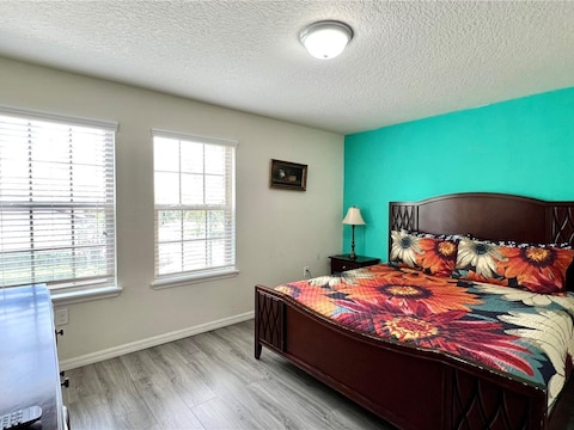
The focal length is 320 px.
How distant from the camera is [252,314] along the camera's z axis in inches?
148

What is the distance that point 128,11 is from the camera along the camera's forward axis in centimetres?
177

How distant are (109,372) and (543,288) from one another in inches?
138

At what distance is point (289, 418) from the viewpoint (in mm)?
2004

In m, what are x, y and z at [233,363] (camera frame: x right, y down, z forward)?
(-0.44, 1.25, 2.68)

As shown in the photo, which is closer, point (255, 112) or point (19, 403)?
point (19, 403)

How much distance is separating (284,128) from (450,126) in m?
1.92

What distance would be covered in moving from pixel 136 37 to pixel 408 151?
3100 millimetres

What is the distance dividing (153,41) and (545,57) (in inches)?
105

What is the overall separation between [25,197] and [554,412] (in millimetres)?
3554

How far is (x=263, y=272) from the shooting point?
152 inches

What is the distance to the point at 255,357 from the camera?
278cm

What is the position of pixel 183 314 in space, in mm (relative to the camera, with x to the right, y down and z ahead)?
(-1036, 1006, 3240)

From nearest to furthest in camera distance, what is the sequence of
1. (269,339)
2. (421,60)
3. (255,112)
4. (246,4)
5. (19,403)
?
(19,403), (246,4), (421,60), (269,339), (255,112)

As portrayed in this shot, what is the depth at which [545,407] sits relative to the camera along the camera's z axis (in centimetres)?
126

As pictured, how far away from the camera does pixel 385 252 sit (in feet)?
13.8

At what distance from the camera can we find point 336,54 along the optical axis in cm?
199

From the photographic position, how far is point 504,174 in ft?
10.3

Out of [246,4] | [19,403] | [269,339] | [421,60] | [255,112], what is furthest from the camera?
[255,112]

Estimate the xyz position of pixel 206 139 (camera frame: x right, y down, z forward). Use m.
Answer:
(-0.82, -0.78, 3.30)

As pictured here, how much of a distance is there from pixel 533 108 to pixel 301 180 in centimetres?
252

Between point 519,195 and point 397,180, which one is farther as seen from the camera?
point 397,180

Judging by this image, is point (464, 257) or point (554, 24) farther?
point (464, 257)
